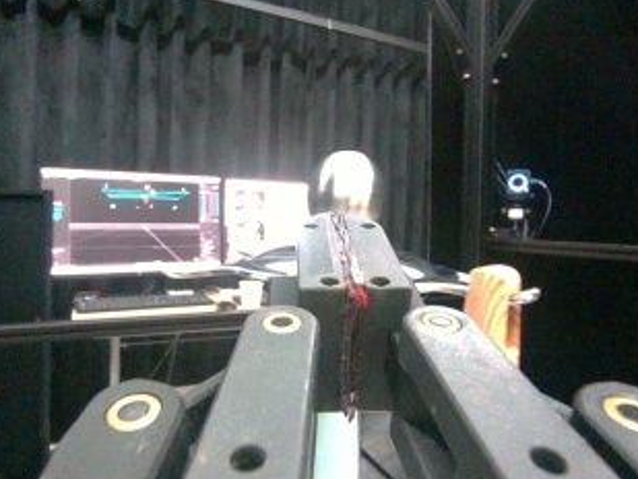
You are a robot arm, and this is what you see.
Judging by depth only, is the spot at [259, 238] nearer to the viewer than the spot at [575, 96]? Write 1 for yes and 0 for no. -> 0
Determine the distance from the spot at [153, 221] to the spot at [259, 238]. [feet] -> 1.3 feet
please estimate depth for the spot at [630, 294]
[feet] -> 3.9 feet
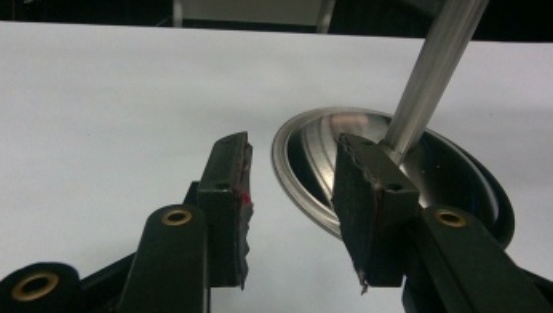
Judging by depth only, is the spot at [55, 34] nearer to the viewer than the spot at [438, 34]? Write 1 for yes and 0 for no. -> 0
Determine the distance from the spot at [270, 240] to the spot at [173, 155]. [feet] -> 0.3 feet
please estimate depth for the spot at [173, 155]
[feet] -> 0.7 feet
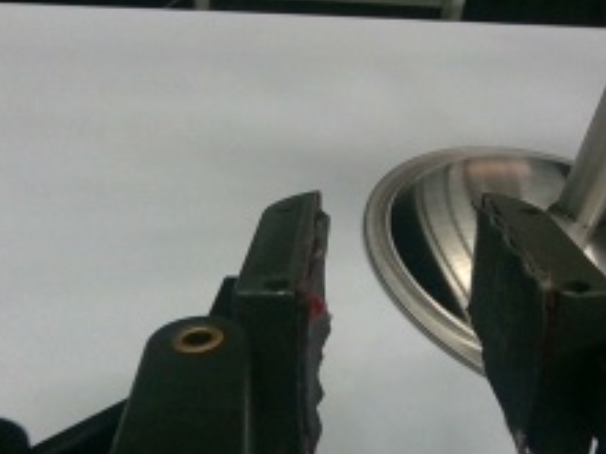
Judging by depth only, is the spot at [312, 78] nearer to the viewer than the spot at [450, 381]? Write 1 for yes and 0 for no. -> 0
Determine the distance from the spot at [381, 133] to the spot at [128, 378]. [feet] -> 0.6 feet
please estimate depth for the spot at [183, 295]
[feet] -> 0.6 feet
